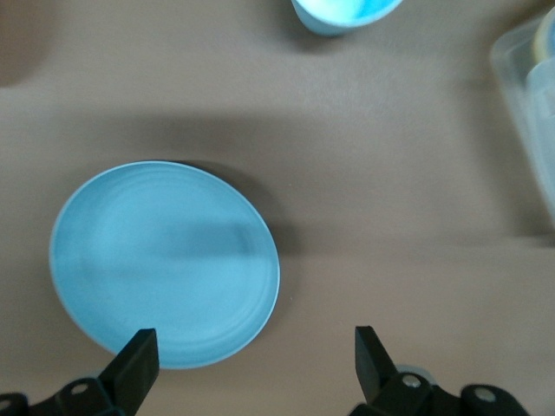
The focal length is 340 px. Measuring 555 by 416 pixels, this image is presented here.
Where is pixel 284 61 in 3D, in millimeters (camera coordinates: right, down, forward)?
(3, -118, 267)

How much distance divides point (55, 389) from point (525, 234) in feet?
1.635

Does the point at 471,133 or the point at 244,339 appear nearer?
the point at 471,133

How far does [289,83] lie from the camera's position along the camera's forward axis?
27.1 centimetres

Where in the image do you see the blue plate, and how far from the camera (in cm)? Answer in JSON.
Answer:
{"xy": [166, 259], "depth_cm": 31.2}

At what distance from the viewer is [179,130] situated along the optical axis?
0.283m

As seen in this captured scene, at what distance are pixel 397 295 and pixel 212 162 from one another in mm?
215

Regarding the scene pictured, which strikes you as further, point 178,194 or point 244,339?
point 244,339

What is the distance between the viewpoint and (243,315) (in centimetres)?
32.4

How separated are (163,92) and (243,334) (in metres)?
0.232

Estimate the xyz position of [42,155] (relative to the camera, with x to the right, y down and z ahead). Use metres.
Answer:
(-0.206, -0.047, 0.288)

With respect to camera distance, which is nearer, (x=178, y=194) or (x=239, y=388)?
(x=178, y=194)

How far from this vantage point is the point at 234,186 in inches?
11.68

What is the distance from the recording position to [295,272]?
319 millimetres

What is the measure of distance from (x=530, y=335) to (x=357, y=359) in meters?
0.298

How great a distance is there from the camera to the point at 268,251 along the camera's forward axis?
30.2 centimetres

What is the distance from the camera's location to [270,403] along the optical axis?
0.362 metres

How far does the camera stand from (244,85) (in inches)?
10.70
